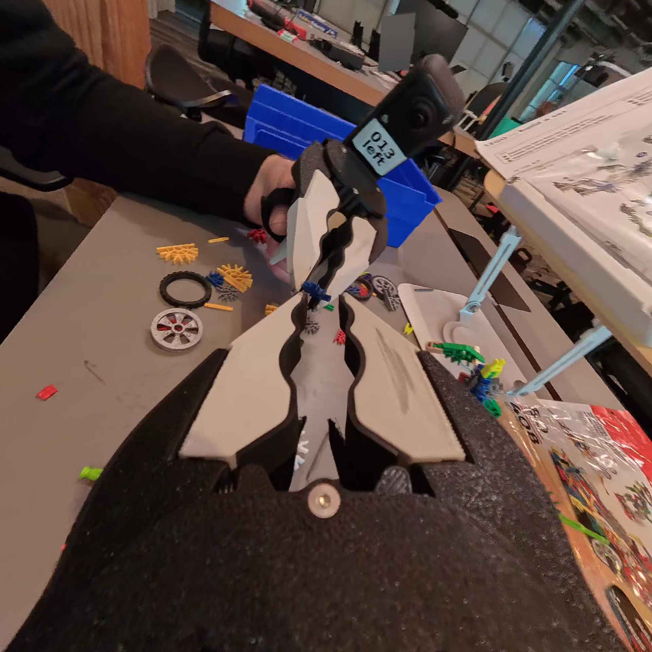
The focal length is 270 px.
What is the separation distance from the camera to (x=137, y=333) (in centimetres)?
22.2

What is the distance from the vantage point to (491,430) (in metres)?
0.069

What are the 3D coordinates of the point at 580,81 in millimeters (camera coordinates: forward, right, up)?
(3843, 3571, 3433)

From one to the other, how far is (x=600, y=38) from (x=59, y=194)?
27.155 feet

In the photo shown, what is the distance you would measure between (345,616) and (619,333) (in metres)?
0.272

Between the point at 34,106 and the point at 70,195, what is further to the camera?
the point at 70,195

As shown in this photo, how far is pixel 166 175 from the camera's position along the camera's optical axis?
0.283 metres

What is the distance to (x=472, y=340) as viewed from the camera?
38.0cm

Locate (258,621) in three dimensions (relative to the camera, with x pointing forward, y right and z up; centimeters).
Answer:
(3.8, -0.9, -4.1)

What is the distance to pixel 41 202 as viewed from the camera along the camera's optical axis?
373 millimetres

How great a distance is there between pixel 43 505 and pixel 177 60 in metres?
0.504

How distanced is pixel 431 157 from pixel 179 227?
0.808m

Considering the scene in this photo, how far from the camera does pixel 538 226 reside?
262 millimetres

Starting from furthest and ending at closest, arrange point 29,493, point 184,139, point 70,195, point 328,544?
point 70,195 > point 184,139 > point 29,493 > point 328,544

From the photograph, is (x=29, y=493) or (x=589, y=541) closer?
(x=29, y=493)

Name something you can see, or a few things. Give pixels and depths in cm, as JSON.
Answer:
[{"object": "black tyre", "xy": [185, 290], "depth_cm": 26.6}, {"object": "counter", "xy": [106, 300], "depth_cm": 23.0}]

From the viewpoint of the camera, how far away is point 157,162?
10.88 inches

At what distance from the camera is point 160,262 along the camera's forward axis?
27.5 centimetres
